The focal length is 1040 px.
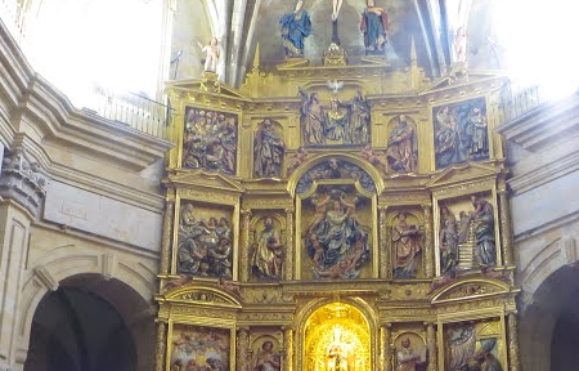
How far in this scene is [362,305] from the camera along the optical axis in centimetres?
1821

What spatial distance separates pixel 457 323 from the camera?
1764cm

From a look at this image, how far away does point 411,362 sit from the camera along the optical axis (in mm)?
17848

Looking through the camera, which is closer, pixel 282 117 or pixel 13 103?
pixel 13 103

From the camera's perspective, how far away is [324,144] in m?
19.6

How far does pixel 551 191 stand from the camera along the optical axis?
17334 mm

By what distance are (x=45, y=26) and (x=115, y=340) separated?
6011 millimetres

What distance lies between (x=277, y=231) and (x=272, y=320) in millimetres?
1737

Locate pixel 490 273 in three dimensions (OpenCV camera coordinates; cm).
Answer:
(344, 150, 1754)

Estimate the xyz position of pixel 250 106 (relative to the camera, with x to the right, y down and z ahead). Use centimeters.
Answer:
(-74, -151, 2002)

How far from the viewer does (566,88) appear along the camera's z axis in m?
18.0

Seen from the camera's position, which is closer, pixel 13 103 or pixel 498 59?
pixel 13 103

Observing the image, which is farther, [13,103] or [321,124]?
[321,124]

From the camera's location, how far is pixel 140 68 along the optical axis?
66.3 feet

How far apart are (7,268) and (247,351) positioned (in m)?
4.64

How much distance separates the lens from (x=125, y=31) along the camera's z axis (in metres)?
20.2

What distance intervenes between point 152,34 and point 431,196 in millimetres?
6410

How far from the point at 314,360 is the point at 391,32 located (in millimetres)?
7058

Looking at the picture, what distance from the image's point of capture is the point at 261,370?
59.2 feet

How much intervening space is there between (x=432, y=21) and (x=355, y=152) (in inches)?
131

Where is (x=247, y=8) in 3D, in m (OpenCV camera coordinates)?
(-0.83, -3.56, 21.20)
